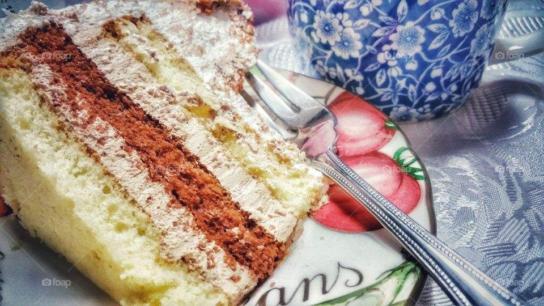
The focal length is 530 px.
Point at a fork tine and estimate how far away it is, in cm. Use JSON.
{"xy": [288, 88], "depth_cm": 21.4}
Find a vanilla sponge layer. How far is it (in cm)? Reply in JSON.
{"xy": [224, 120], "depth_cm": 18.9}
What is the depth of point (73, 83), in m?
0.180
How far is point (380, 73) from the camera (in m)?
0.204
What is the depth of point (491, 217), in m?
0.198
